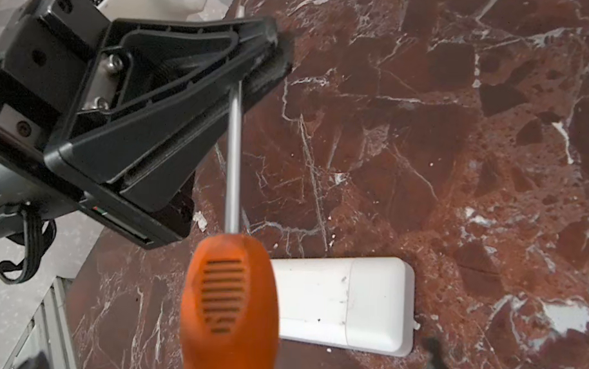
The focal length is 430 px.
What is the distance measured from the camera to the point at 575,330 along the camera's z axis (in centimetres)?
24.5

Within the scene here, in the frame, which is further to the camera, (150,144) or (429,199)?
(429,199)

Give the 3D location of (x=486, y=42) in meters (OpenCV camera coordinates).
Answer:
(0.137, -0.098, 0.334)

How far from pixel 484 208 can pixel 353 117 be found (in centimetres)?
13.7

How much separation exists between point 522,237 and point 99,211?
0.756 feet

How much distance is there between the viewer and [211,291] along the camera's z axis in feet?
0.288

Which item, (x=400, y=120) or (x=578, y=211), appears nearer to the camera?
(x=578, y=211)

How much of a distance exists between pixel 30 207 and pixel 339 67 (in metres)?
0.319

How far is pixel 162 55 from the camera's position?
0.165 m

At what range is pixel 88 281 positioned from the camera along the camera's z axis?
2.014 feet

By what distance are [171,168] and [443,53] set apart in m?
0.271

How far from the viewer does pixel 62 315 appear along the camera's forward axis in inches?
24.65

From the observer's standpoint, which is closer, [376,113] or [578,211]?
[578,211]

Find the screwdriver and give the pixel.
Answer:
(229,329)

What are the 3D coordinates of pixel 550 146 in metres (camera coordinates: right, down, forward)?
(0.147, -0.023, 0.282)

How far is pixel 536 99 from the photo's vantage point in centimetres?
29.6

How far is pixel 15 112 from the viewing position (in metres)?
0.141

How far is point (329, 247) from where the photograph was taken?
35.8 cm
